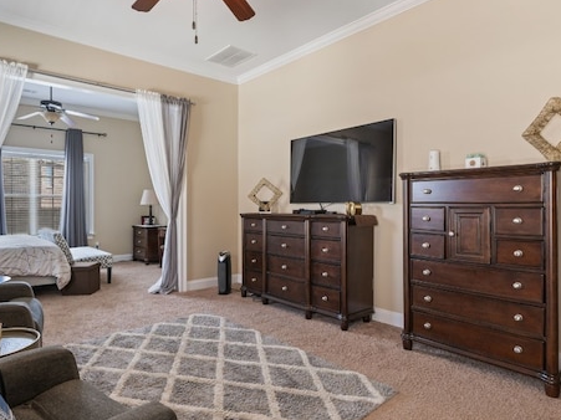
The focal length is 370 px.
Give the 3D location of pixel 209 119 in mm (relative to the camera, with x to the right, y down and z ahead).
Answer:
(-1006, -1267, 5174)

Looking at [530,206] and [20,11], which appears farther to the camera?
[20,11]

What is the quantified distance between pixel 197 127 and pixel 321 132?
5.91ft

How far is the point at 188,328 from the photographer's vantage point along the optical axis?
3.38 metres

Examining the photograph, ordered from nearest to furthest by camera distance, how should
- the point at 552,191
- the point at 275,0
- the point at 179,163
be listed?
the point at 552,191, the point at 275,0, the point at 179,163

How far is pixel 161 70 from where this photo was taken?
470 centimetres

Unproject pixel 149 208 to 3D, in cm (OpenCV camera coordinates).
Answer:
(-283, -4, 787)

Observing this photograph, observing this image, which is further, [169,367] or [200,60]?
[200,60]

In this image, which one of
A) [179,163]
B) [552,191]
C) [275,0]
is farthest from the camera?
[179,163]

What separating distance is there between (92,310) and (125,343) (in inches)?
47.7

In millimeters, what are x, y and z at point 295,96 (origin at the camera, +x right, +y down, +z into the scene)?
(174, -1404, 4601)

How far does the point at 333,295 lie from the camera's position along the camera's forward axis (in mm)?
3588

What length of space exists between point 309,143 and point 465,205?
2.06 metres

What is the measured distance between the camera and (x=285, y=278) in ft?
13.4

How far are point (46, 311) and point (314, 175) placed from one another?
3.27 meters

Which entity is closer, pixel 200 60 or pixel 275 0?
pixel 275 0

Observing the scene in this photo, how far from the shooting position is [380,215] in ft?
12.3

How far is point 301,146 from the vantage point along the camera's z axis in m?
4.44

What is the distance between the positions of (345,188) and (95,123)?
18.2 feet

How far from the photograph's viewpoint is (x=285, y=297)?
4057 mm

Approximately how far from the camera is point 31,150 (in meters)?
6.48

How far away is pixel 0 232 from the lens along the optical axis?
5951 mm

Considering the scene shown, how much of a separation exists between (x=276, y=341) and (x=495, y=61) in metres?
2.85
